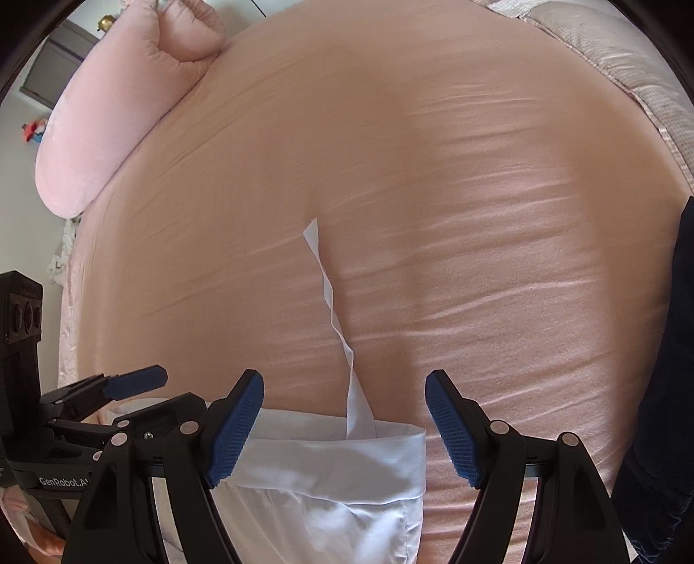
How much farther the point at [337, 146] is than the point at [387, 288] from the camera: 46 millimeters.
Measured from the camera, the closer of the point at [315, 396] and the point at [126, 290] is the point at [315, 396].
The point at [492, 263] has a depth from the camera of 152 millimeters.
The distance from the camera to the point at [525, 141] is 155 millimeters.
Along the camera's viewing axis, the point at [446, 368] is 150 millimeters out.
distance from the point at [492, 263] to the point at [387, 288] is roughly 72 millimeters
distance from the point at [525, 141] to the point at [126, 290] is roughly 554 millimeters
